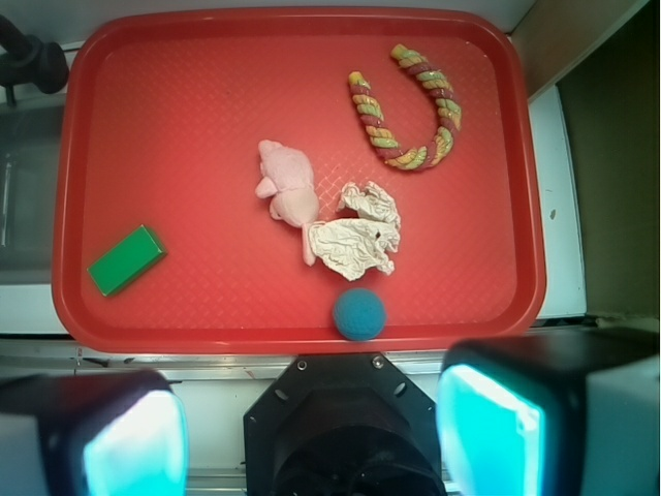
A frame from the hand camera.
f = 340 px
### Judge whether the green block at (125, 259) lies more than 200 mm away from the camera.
Yes

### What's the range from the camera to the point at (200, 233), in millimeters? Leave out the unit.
303

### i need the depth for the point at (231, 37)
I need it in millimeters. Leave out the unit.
320

